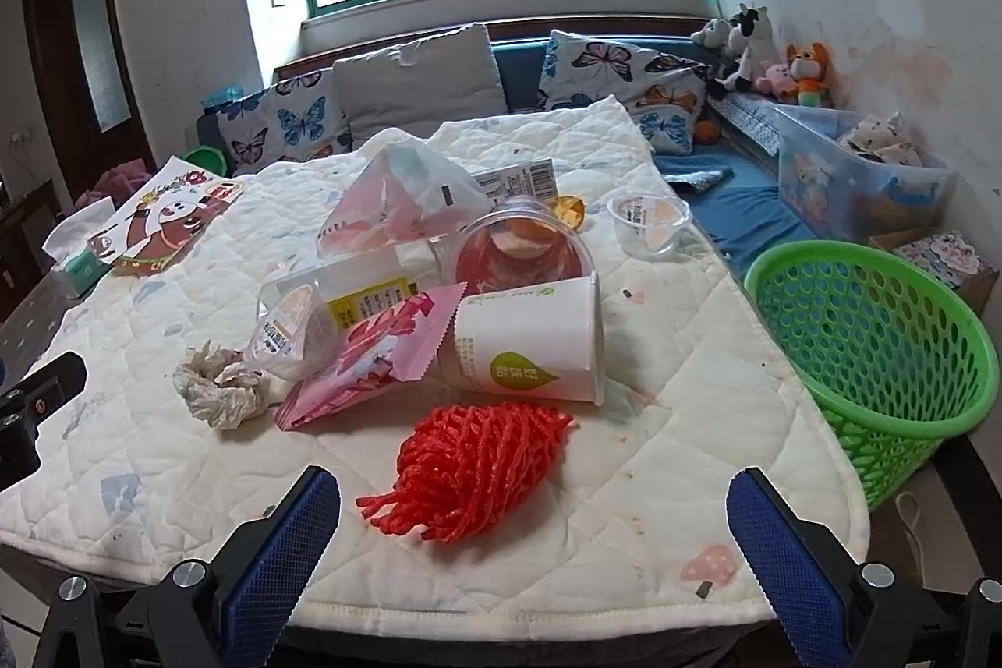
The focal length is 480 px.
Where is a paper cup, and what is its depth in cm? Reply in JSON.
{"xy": [526, 341], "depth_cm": 23.3}
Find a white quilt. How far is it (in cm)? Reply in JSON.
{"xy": [136, 489], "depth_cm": 22.8}
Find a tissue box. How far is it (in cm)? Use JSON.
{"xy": [942, 253], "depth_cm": 71.5}
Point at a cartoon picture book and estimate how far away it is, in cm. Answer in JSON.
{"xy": [158, 221], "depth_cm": 53.5}
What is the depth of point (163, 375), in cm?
31.7
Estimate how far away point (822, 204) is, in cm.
92.1
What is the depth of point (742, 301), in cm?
32.5
